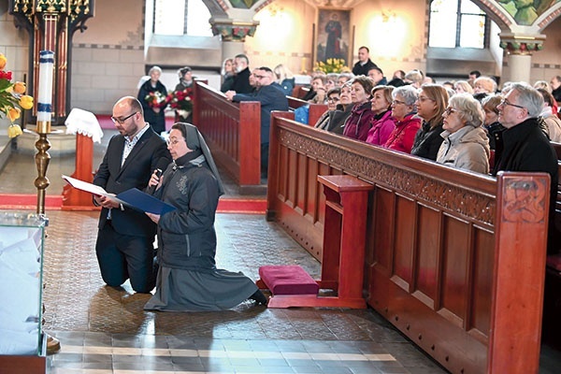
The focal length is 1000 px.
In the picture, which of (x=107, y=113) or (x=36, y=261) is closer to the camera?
(x=36, y=261)

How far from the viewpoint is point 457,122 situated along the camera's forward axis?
18.8ft

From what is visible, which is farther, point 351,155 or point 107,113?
point 107,113

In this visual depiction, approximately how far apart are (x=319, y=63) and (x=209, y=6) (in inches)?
138

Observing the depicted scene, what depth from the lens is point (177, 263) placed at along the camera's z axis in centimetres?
604

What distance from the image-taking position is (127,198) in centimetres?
570

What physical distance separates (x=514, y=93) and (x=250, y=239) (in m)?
3.75

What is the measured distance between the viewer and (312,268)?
7465 mm

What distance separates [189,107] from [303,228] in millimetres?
7902

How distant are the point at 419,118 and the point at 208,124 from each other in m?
8.93

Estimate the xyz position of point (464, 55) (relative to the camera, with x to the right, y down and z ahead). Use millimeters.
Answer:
(4390, -3139, 23938)

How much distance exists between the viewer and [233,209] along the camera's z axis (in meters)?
10.1

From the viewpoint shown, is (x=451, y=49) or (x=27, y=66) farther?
(x=451, y=49)

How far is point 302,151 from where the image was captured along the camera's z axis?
8586mm

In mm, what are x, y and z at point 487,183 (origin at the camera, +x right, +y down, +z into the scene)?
(952, -15, 4605)

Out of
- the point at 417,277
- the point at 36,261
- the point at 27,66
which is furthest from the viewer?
the point at 27,66

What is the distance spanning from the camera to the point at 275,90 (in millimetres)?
11633

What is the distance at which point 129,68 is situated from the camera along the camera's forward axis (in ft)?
72.5

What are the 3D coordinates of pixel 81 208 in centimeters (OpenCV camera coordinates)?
(-189, 21, 952)

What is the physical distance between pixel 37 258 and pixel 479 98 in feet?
20.6

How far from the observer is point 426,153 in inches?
246

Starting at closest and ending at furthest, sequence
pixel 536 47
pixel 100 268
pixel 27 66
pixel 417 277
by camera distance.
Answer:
pixel 417 277 < pixel 100 268 < pixel 27 66 < pixel 536 47

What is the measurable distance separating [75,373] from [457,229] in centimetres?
200
